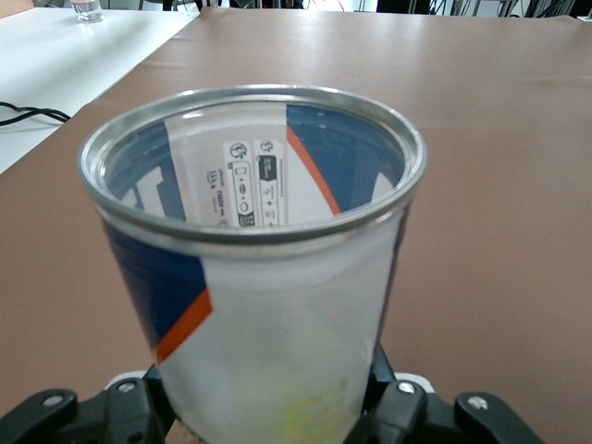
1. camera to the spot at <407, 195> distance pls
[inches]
Roughly 3.6 inches.
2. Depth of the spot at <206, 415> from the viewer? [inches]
I'd say 4.2 inches.
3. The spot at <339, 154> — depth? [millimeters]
136 millimeters, roughly.
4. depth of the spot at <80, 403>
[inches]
Its depth is about 4.4 inches.
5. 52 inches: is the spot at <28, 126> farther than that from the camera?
no
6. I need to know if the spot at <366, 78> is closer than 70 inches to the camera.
yes
